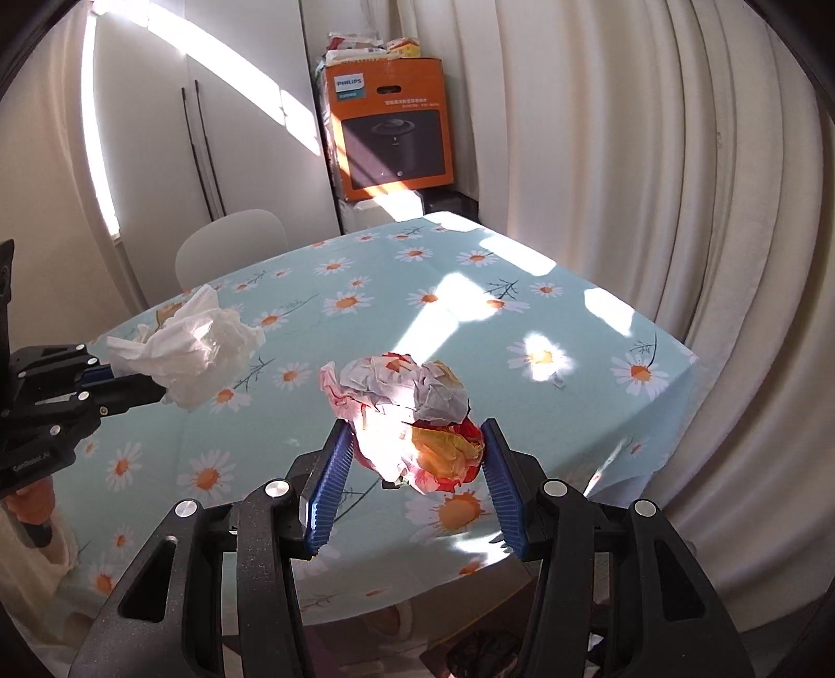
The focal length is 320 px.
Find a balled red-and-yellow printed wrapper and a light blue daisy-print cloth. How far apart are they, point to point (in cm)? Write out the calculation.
Balled red-and-yellow printed wrapper: pixel (407, 410), depth ≈ 10.2 cm
Light blue daisy-print cloth: pixel (584, 387), depth ≈ 23.7 cm
Offset across the image ≈ 14.5 cm
Depth offset = 23.7 − 10.2 = 13.5 cm
Straight-line distance = √(offset across the image² + depth offset²) = √(14.5² + 13.5²) = 19.8 cm
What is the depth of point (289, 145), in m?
1.05
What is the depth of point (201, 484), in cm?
20.2
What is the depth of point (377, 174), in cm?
102.3
